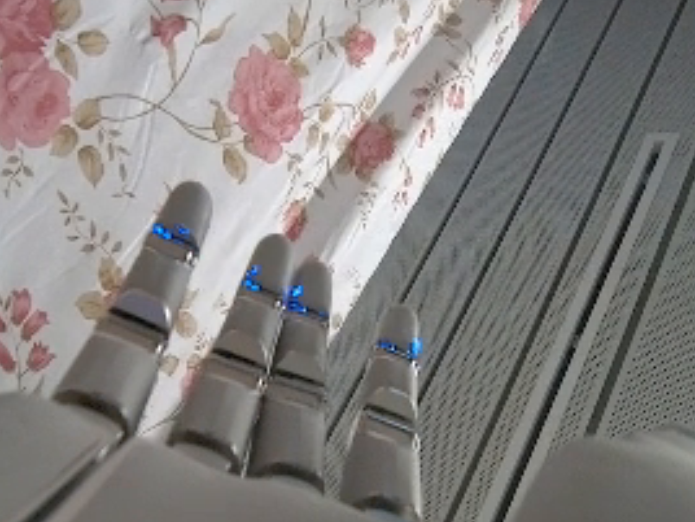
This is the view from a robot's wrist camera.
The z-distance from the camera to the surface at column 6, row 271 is 0.396 m.
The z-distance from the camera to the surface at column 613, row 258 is 1.434 m.
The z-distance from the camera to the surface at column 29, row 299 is 0.409 m.
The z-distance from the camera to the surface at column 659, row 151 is 1.589 m.
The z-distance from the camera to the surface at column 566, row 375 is 1.286 m.
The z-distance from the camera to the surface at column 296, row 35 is 0.557 m.
